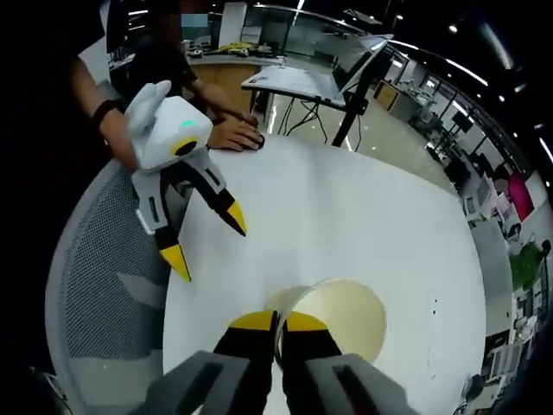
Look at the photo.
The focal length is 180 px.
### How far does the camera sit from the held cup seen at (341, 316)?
Around 0.137 metres.

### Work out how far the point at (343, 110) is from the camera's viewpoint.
About 0.386 metres.

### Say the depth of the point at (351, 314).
Roughly 0.134 metres.

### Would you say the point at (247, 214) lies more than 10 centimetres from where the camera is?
yes

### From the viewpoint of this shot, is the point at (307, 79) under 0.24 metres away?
no

